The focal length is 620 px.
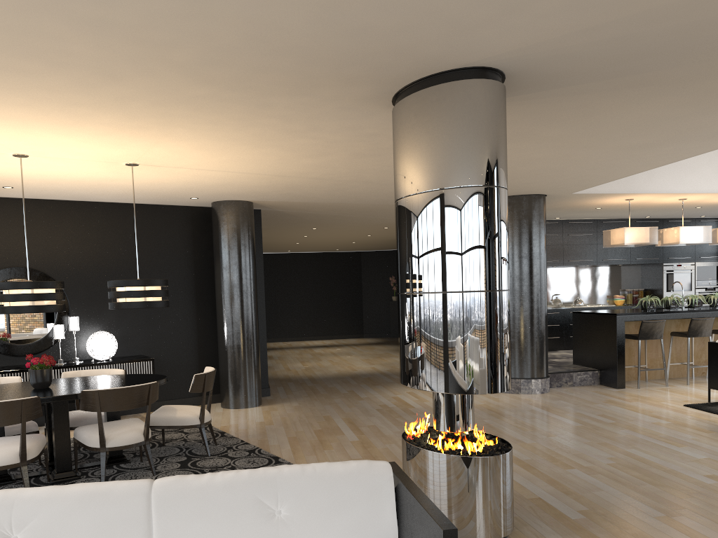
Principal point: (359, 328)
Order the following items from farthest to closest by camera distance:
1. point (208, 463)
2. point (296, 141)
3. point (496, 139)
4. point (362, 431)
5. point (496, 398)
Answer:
point (496, 398)
point (362, 431)
point (208, 463)
point (296, 141)
point (496, 139)

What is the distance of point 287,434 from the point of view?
21.7ft

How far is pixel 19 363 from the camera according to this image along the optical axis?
734cm

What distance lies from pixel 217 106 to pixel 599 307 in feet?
32.3

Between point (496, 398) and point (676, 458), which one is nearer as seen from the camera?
point (676, 458)

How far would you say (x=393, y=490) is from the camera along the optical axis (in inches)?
100

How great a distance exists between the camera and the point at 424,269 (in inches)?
145

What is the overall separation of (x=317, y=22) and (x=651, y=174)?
287 inches

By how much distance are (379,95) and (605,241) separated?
6.61 meters

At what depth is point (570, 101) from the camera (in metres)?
4.17

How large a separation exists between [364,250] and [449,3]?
16.4m

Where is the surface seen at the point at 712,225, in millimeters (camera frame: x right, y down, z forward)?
(7094, -2068, 12412)

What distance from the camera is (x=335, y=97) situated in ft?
12.8

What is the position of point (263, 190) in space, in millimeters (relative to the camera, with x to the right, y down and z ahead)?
(-1133, -1640, 7381)

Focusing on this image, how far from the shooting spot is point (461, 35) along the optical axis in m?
3.01

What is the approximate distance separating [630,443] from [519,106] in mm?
3338

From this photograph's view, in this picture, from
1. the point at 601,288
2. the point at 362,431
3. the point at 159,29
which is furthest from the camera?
the point at 601,288

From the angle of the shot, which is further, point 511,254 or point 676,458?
point 511,254

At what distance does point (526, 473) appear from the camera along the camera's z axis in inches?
195

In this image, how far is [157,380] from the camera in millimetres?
5569

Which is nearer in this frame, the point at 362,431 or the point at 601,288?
the point at 362,431

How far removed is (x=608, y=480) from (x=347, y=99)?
3378mm

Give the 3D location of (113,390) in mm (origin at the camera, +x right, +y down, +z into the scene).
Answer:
(-1943, 494, 4907)
